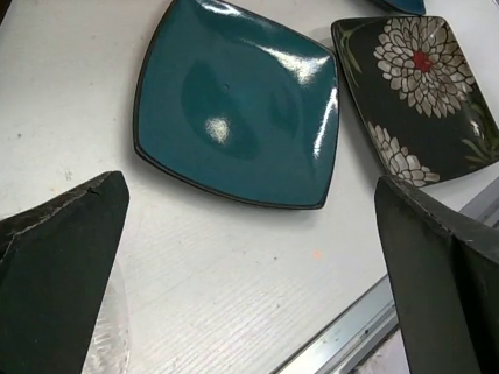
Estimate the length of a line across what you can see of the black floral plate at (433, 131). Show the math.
Real span ~ 19.2 cm
Edge pixels: (382, 17), (454, 178)
Span in pixels = sqrt((454 - 382)**2 + (178 - 17)**2) = 176 px
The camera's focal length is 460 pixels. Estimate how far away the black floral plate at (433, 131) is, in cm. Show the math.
Depth = focal length * real span / span in pixels = 460 * 19.2 / 176 = 50.2 cm
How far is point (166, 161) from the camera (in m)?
0.348
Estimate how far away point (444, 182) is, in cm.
49.6
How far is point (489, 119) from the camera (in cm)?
52.9
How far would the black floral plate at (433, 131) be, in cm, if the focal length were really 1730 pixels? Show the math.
Depth = focal length * real span / span in pixels = 1730 * 19.2 / 176 = 188.7 cm
